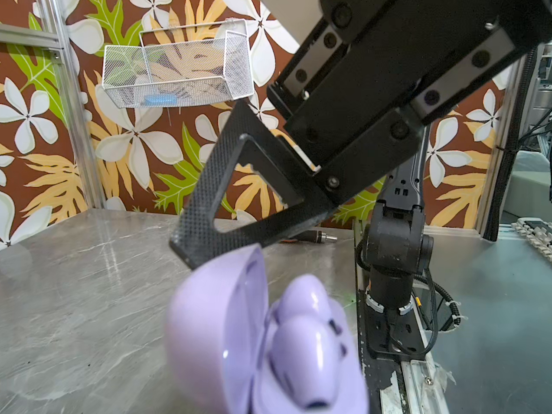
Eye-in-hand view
Measured from the camera, the farther of the lid seen at 213,323 and pixel 171,400 is pixel 171,400.
Looking through the camera, pixel 325,249 is about 60.5 cm away.
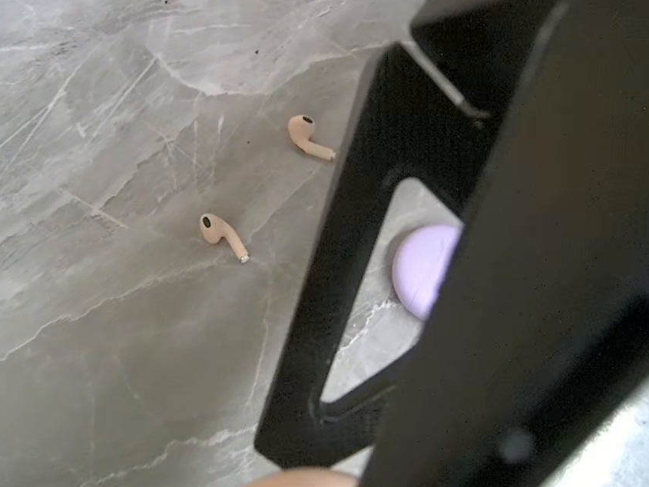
Measured from the camera, the farther of pixel 289,78 and pixel 155,320 is pixel 289,78.
Looking through the camera, pixel 65,144 is about 31.2 cm away.
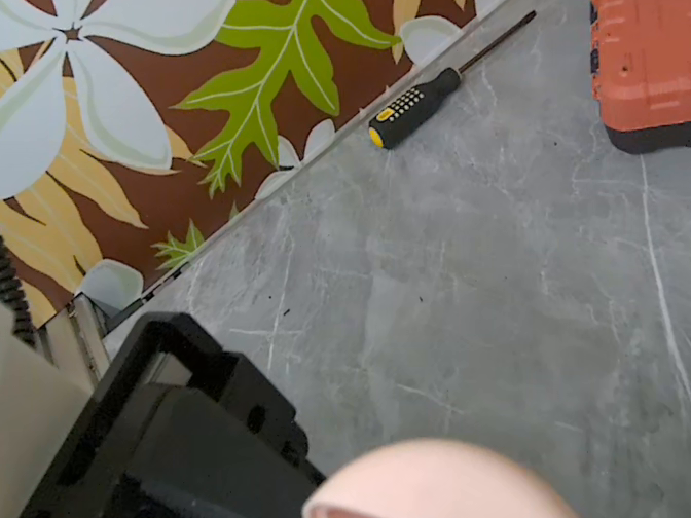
Measured from the camera, the farther of the lid seen at 479,517 and pixel 541,86 is pixel 541,86.
Looking through the camera, pixel 162,118 is about 59.8 cm away.
